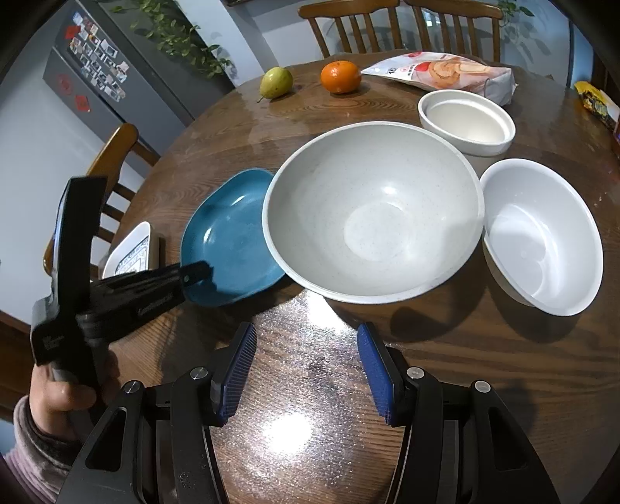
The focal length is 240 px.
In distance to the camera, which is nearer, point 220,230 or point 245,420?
point 245,420

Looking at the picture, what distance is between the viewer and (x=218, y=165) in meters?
0.315

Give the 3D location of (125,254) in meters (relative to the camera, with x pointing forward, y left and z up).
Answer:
(0.303, 0.292, 0.019)

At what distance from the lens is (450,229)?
0.435 ft

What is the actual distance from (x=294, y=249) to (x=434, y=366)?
0.122m

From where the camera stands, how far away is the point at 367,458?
0.119 m

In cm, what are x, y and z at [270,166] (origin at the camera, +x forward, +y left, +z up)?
(26.7, 4.5, 11.8)

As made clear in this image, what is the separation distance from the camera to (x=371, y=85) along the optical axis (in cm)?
28.3

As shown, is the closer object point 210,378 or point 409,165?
point 210,378

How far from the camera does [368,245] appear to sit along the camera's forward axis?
17.7cm

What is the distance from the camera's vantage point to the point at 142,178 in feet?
4.866

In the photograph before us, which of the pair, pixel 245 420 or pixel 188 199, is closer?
pixel 245 420

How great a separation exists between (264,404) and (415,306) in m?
0.133

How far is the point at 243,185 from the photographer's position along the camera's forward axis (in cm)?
23.7

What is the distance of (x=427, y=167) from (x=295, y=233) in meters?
0.110

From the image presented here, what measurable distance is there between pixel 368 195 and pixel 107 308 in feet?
0.675

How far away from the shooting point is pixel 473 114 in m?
0.143

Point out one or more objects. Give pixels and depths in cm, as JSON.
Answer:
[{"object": "big bowl", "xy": [371, 221], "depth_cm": 18.3}]
